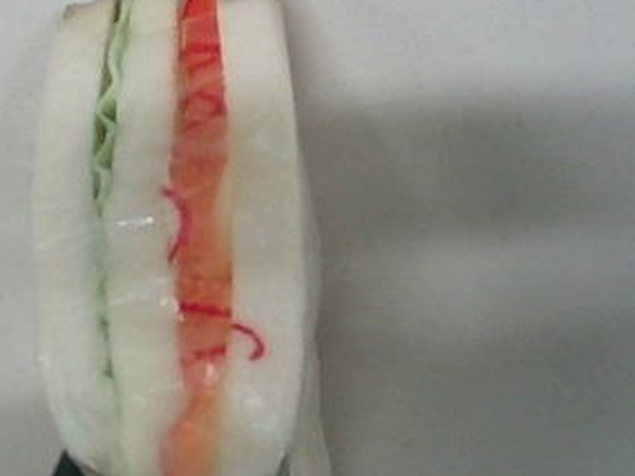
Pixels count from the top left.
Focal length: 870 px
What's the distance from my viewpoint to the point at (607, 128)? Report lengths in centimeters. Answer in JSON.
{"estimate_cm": 19.9}
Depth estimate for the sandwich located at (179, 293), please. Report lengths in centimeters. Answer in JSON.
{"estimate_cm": 13.7}
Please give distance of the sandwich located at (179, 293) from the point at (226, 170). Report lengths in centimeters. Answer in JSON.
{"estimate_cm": 2.2}
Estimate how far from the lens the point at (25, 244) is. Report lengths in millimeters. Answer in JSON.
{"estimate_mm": 203}
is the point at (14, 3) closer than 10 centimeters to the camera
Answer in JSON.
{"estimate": false}
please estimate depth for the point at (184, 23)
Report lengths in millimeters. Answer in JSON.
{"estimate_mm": 158}
